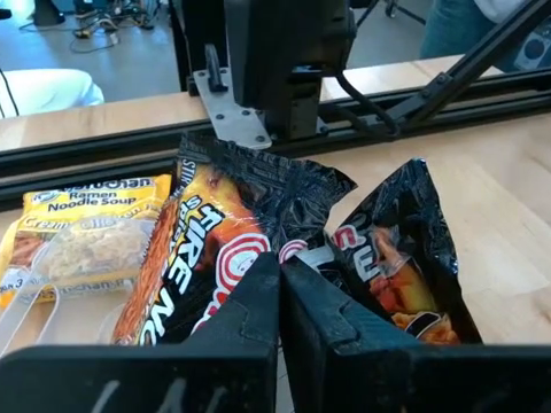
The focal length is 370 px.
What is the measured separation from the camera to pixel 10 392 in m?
0.034

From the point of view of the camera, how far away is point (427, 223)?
15.6 centimetres

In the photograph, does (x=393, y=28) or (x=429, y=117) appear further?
(x=393, y=28)

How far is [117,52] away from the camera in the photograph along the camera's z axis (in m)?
2.490

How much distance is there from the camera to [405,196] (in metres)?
0.175

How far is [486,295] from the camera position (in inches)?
11.17

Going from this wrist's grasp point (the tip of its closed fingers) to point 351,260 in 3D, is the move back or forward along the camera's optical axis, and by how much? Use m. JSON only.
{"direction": "forward", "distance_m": 0.066}

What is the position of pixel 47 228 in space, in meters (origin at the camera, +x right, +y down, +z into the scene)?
(-0.172, 0.017, 0.265)

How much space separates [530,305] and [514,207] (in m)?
0.109

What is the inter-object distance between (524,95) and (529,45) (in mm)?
350

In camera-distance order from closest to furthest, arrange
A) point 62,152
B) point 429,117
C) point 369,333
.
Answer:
1. point 369,333
2. point 62,152
3. point 429,117

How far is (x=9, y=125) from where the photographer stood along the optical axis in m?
0.423

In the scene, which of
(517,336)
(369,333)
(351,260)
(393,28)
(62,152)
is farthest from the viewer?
(393,28)

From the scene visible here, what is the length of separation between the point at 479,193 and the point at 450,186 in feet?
0.084

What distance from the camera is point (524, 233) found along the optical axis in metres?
0.331

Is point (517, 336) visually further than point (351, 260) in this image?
Yes

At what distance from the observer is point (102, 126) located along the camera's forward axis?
0.428 metres

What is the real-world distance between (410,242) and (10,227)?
291mm

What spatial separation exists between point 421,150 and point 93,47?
279.7 centimetres

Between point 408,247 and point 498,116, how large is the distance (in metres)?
0.379

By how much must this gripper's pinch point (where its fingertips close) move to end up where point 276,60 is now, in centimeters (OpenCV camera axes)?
(-0.1, -7.4, 2.7)

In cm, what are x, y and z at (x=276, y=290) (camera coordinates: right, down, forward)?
(0.0, 1.8, 8.1)

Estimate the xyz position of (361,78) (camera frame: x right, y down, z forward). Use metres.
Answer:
(0.118, -0.178, 0.529)

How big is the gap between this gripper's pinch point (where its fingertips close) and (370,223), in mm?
89

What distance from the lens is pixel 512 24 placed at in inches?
14.79

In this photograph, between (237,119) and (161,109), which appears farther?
(161,109)

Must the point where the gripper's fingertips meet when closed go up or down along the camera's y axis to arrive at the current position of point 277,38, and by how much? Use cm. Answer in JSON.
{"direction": "up", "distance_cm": 8.0}
